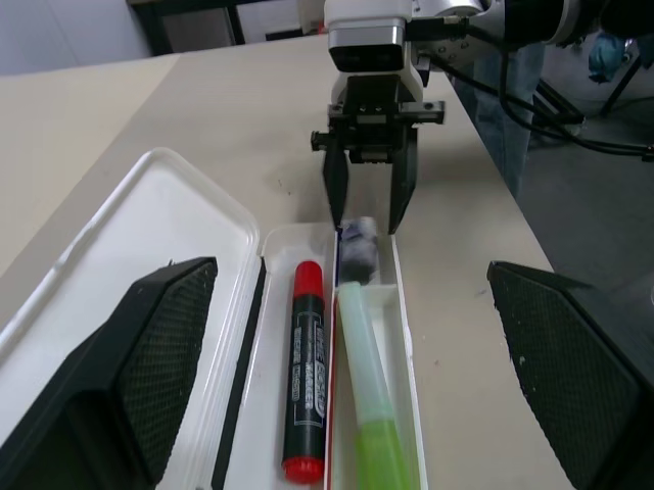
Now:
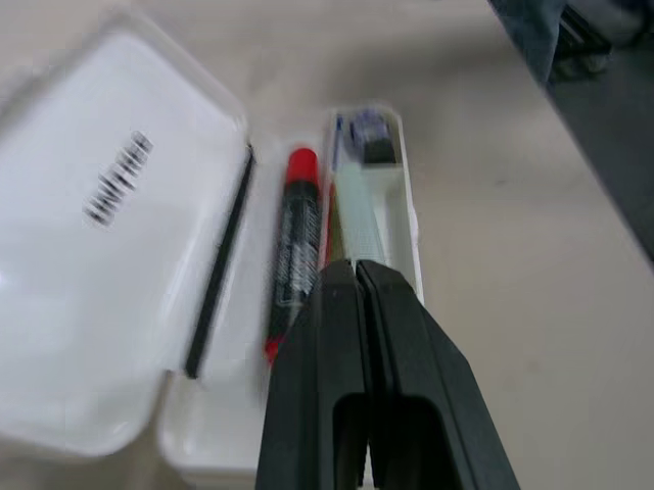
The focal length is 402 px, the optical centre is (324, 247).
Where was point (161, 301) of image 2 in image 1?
[189, 419]
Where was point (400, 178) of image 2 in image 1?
[395, 295]
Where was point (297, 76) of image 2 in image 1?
[301, 178]
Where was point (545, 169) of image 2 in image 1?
hidden
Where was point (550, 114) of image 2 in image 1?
[524, 226]
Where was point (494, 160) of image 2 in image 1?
[477, 272]
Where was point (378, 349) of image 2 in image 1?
on the gripper
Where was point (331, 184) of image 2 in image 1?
[335, 298]
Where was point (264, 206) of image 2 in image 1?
[274, 314]
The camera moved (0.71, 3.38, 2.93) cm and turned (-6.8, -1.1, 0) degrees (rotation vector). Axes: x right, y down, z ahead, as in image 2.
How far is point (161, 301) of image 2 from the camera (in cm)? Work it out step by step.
Match in image 1: (189, 419)
Lens distortion: small
Corrected for the turn = (189, 419) rotated by (6.8, 1.1, 0) degrees = (203, 364)
Parallax in y = 364 - 301 = 63 px
Pixels from centre = 364 - 247 = 117 px
Depth = (focal length * move down - pixels from centre * move ahead) / parallax = (402 * 3.38 - 117 * 2.93) / 63 = (1358.76 - 342.81) / 63 = 1015.95 / 63 = 16.1 cm
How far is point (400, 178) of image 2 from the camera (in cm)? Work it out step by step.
Match in image 1: (395, 295)
Lens distortion: small
Corrected for the turn = (395, 295) rotated by (6.8, 1.1, 0) degrees = (402, 247)
Parallax in y = 247 - 178 = 69 px
Pixels from centre = 247 - 247 = 0 px
Depth = (focal length * move down - pixels from centre * move ahead) / parallax = (402 * 3.38 - 0 * 2.93) / 69 = (1358.76 - 0) / 69 = 1358.76 / 69 = 19.7 cm
